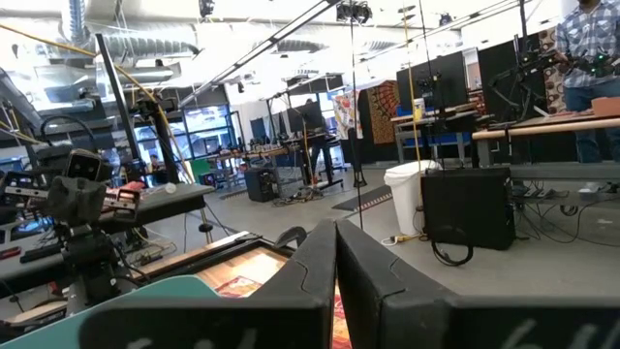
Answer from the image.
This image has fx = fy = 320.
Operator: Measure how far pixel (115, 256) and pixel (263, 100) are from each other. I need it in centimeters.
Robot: Around 501.8 cm
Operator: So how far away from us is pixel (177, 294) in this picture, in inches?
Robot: Around 16.7 in
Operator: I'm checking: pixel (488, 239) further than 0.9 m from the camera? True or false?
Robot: True
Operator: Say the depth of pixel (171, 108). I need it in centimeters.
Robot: Around 131.3 cm
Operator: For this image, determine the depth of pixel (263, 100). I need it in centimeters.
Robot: Around 546.0 cm
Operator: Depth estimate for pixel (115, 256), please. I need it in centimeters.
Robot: Around 68.3 cm
